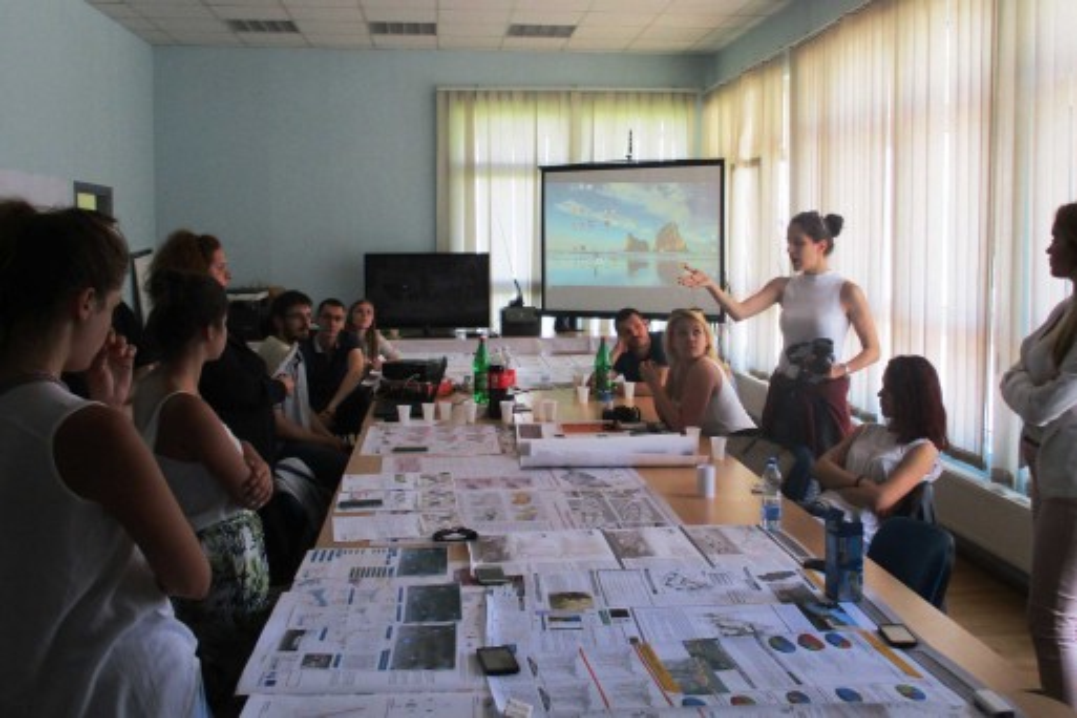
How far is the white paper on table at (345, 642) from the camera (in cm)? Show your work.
Opposite edges: (256, 644), (480, 641)
Real span ≈ 35.7 cm
Apparent span = sqrt((480 - 256)^2 + (644 - 641)^2) = 224 px
Focal length ≈ 980 px
Depth = focal length * real span / apparent span = 980 * 35.7 / 224 = 156.2 cm
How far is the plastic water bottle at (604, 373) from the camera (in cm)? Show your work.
Opposite edges: (601, 338), (605, 401)
Real span ≈ 27.9 cm
Apparent span = sqrt((605 - 601)^2 + (401 - 338)^2) = 63 px
Depth = focal length * real span / apparent span = 980 * 27.9 / 63 = 434.0 cm
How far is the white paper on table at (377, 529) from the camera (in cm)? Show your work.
Opposite edges: (332, 526), (422, 526)
Real span ≈ 20.5 cm
Apparent span = 422 - 332 = 90 px
Depth = focal length * real span / apparent span = 980 * 20.5 / 90 = 223.2 cm
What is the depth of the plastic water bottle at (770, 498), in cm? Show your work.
Opposite edges: (771, 456), (770, 530)
Real span ≈ 17.1 cm
Apparent span = sqrt((771 - 770)^2 + (530 - 456)^2) = 74 px
Depth = focal length * real span / apparent span = 980 * 17.1 / 74 = 226.5 cm
